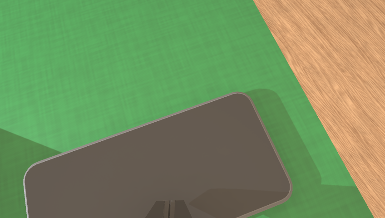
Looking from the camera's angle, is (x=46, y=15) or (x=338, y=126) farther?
(x=338, y=126)

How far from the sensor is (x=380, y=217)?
820mm

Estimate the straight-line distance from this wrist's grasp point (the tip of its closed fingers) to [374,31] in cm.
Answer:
129.0

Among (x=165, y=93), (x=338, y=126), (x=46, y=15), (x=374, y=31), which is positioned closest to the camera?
(x=165, y=93)

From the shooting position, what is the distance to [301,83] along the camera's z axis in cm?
99.8

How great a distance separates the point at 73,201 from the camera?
134 millimetres

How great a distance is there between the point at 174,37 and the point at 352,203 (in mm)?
149

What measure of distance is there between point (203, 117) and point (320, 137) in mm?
70

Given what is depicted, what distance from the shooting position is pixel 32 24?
187mm

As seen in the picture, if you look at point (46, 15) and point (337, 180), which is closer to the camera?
point (337, 180)

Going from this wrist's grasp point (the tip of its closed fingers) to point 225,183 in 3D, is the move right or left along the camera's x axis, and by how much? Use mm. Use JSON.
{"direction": "right", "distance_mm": 29}

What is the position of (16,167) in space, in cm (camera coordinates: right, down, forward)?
(-10.7, 3.5, 15.0)

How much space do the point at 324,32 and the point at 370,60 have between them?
8.52 inches

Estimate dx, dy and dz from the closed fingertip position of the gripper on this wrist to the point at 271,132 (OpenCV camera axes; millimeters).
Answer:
(59, -34, 27)

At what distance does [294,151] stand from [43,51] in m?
0.184

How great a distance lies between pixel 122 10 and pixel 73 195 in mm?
133

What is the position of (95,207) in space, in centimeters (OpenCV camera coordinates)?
(-5.2, 5.3, 13.2)

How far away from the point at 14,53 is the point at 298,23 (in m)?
1.151

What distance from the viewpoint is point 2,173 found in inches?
5.88

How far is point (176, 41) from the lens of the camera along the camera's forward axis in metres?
0.176

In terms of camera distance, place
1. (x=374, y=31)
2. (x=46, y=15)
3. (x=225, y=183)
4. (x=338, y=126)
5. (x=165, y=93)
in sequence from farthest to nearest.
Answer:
(x=374, y=31), (x=338, y=126), (x=46, y=15), (x=165, y=93), (x=225, y=183)

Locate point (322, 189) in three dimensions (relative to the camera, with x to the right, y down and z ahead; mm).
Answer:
(73, 45, 138)

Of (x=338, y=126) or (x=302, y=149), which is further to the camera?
(x=338, y=126)

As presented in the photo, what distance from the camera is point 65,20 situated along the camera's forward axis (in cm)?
18.7

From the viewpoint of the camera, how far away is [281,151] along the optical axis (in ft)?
0.478

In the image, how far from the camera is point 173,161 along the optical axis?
139 mm
